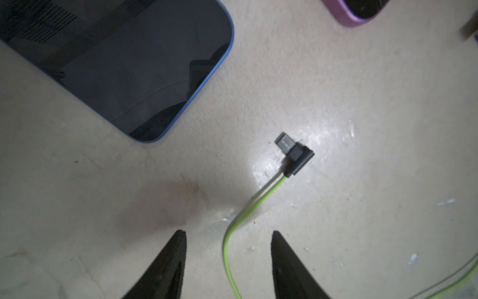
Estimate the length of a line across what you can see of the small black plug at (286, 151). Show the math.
True size ~ 2.1 cm
Endpoints: (275, 141), (302, 166)
Size in pixels = sqrt((302 - 275)**2 + (166 - 141)**2) = 37 px
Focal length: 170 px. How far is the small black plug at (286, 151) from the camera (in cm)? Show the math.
Depth = focal length * true size / size in pixels = 170 * 2.1 / 37 = 9.6 cm
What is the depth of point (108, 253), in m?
0.10
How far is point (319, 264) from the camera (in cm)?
12.6
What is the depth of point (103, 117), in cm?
7.9
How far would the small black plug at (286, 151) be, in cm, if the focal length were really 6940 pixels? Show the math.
Depth = focal length * true size / size in pixels = 6940 * 2.1 / 37 = 393.9 cm
